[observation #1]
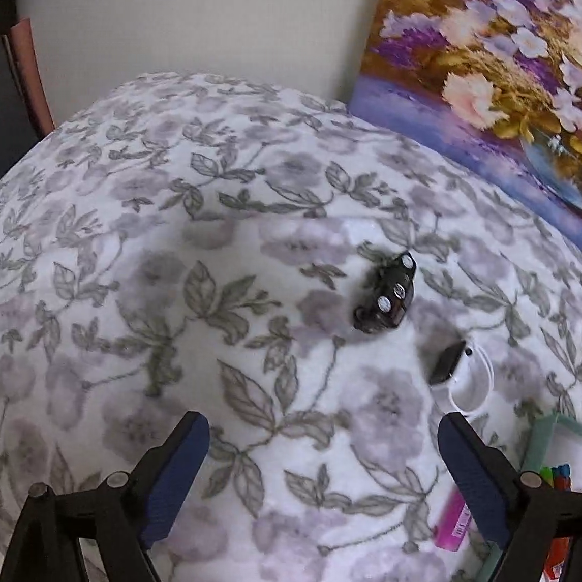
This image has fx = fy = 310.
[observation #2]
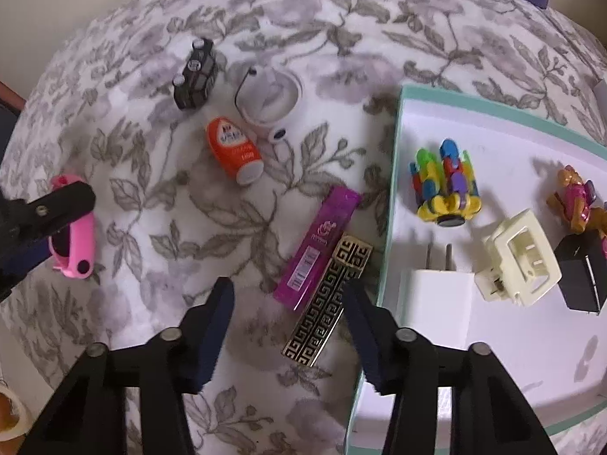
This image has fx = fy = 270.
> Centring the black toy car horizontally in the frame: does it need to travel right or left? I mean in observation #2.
Right
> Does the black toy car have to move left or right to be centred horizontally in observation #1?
Left
